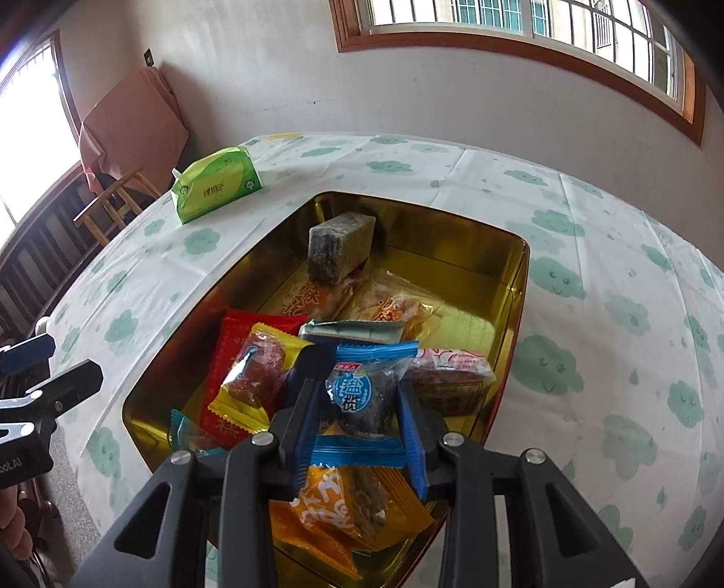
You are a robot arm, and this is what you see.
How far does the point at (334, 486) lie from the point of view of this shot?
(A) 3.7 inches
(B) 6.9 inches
(A)
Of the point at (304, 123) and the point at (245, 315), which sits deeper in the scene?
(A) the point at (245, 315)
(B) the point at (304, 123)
(B)
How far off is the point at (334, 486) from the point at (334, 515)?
0.5 inches.
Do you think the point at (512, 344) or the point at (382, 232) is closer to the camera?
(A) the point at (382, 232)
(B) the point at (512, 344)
(B)
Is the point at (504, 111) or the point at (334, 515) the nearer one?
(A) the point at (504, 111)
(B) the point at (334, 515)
(B)
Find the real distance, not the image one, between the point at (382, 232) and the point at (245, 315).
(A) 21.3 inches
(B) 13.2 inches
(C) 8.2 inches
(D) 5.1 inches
(D)
